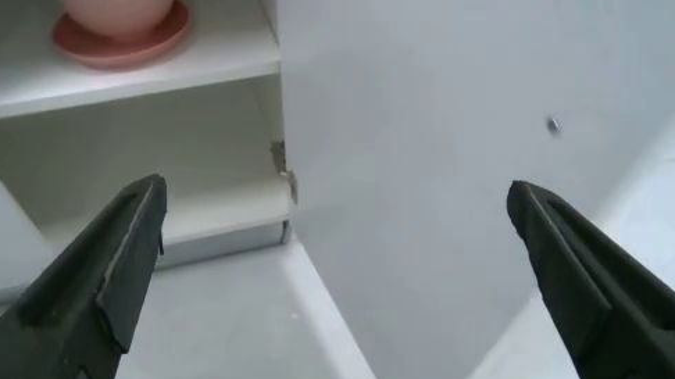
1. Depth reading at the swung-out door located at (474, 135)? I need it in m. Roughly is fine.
It's 0.28 meters away.
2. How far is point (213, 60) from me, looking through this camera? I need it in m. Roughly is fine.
Roughly 0.54 meters from the viewpoint.
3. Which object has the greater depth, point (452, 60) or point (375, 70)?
Point (375, 70) is deeper.
